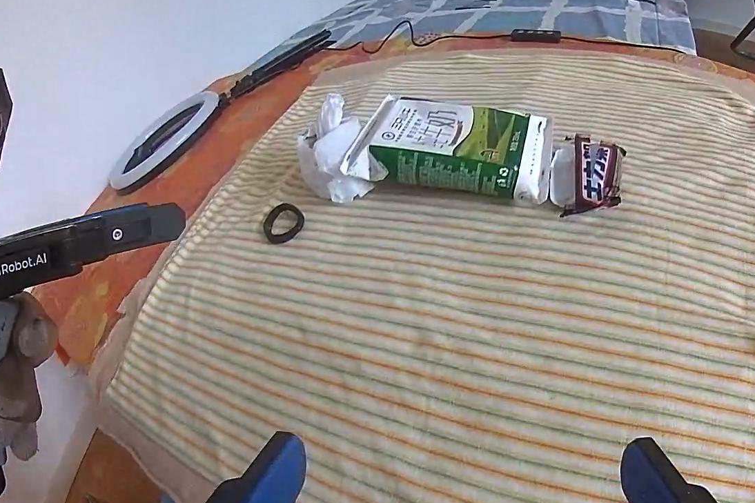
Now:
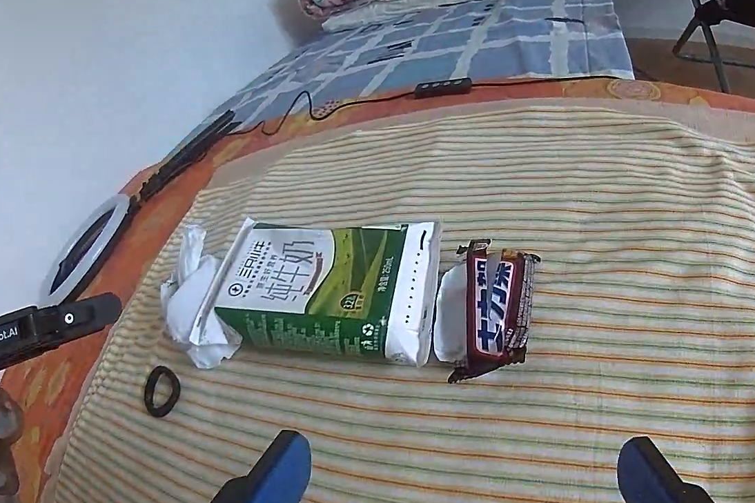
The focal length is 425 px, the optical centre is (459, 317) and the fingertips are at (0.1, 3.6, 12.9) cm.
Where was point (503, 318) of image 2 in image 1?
[603, 180]
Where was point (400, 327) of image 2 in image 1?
[526, 175]
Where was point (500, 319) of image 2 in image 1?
[600, 180]
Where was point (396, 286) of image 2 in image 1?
[524, 149]
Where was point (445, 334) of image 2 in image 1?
[557, 188]
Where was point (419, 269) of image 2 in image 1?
[538, 144]
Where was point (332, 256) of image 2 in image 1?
[470, 124]
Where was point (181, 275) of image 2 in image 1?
[323, 129]
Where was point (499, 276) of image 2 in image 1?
[600, 154]
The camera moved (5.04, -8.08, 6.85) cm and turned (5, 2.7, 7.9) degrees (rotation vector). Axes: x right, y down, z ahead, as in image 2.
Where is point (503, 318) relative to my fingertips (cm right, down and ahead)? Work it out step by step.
Same point in image 1: (603, 180)
Lens distortion: too large to triangulate
Depth by eye ≈ 20.7 cm
Right of the camera = (x - centre x) × depth / focal length = (503 - 459) × 20.7 / 425 = 2.1 cm
Down from the camera = (y - centre y) × depth / focal length = (318 - 317) × 20.7 / 425 = 0.0 cm
From the fingertips = (right, down, depth) - fingertips = (2.1, 0.0, 20.7) - (0.1, 3.6, 12.9) = (2.0, -3.6, 7.8) cm
If I closed now, would that point be between the fingertips? no
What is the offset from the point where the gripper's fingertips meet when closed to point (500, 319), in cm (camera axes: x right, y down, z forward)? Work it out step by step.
Same point in image 1: (600, 180)
Lens distortion: too large to triangulate
Depth by eye ≈ 20.8 cm
Right of the camera = (x - centre x) × depth / focal length = (500 - 459) × 20.8 / 425 = 2.0 cm
Down from the camera = (y - centre y) × depth / focal length = (319 - 317) × 20.8 / 425 = 0.1 cm
From the fingertips = (right, down, depth) - fingertips = (2.0, 0.1, 20.8) - (0.1, 3.6, 12.9) = (1.9, -3.5, 7.9) cm
If I closed now, would that point be between the fingertips? no
